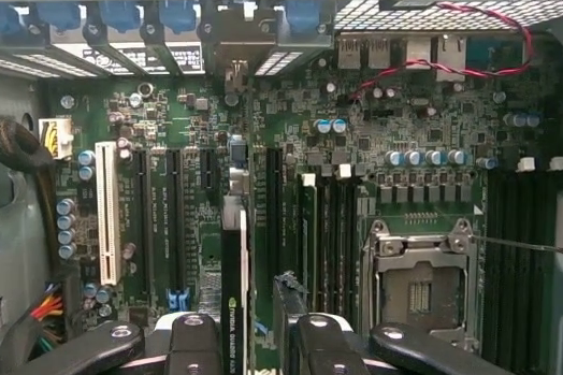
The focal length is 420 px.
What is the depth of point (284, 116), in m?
0.263
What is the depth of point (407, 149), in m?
0.267
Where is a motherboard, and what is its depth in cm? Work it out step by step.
Pixel: (362, 188)
Edges: (62, 257), (538, 182)
Size in the image = √((538 − 62)² + (257 − 182)²) = 482 px
True size ≈ 30.4 cm
Distance from the camera = focal length × true size / size in the image = 420 × 30.4 / 482 = 26.5 cm
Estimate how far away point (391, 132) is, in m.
0.266
